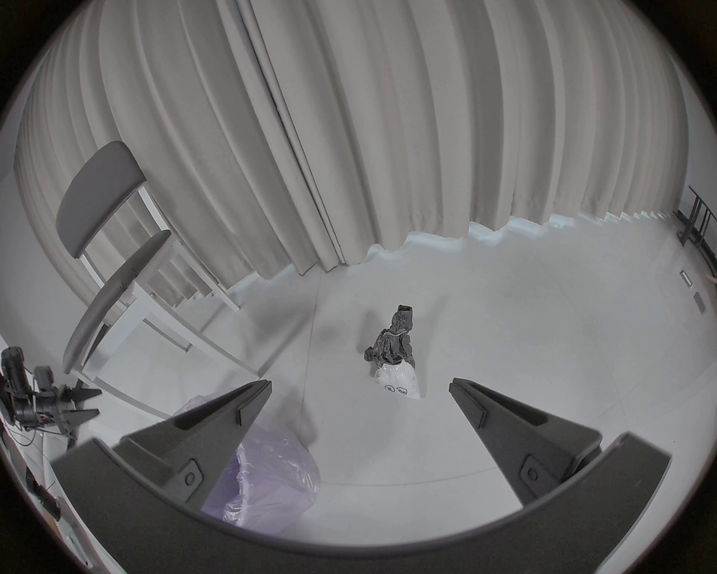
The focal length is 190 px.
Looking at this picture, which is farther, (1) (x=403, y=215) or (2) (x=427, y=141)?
(1) (x=403, y=215)

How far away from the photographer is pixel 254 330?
647mm

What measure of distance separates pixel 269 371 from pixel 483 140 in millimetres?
947

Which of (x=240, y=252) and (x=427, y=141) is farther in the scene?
(x=240, y=252)

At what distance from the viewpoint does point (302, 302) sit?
0.680 meters

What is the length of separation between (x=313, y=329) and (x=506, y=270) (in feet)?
2.130

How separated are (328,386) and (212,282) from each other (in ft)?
1.877

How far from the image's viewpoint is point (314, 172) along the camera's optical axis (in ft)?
1.596

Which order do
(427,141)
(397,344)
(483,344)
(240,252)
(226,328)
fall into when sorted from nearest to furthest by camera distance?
1. (397,344)
2. (483,344)
3. (427,141)
4. (226,328)
5. (240,252)

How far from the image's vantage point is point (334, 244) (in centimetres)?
66.7

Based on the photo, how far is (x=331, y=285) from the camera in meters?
0.701

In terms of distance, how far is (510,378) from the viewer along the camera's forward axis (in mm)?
337

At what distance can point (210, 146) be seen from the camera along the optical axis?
0.447 meters

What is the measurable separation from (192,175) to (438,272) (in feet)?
2.879

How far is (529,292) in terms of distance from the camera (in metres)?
0.455

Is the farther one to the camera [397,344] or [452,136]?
[452,136]

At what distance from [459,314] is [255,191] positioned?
696mm

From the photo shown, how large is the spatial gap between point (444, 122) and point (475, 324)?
0.548m

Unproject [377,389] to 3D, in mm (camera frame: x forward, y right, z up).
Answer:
(417, 45, -234)

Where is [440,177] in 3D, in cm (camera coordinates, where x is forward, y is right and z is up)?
(52.7, 25.8, 34.5)

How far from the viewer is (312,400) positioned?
435 mm

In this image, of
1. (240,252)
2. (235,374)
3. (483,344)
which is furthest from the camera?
(240,252)

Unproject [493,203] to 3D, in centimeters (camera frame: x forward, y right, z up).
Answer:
(54.9, 46.4, 29.1)
